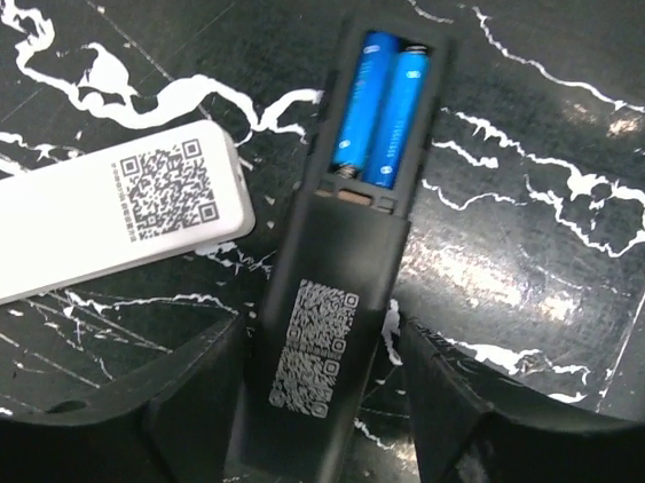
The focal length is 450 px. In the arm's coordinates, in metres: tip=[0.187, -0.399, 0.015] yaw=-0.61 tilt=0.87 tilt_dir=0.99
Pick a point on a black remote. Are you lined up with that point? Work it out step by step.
Black remote: pixel (343, 266)
Going straight down, the gripper lands at: (321, 327)
Gap right in the image ≈ 0.007 m
Gap up in the image ≈ 0.021 m
Image right, in the arm's axes = (cos(yaw), sin(yaw)) = (cos(-0.61), sin(-0.61)) = (0.820, -0.573)
Image up, in the arm's axes = (-sin(yaw), cos(yaw)) = (0.573, 0.820)
Move = gap right * image right + gap up * image up = 0.007 * (0.820, -0.573) + 0.021 * (0.573, 0.820) = (0.018, 0.013) m
New position = tip + move = (0.187, -0.399) + (0.018, 0.013) = (0.205, -0.386) m
Distance to move = sqrt(0.018^2 + 0.013^2) = 0.022 m
Lined up (within 0.02 m)? 0.022 >= 0.02, so no
